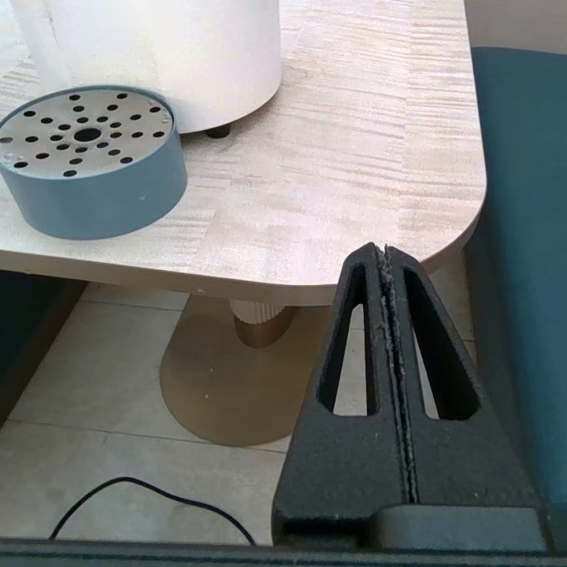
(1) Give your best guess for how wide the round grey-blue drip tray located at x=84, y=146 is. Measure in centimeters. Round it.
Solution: roughly 11 cm
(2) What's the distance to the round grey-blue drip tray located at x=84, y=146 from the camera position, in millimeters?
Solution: roughly 332 mm
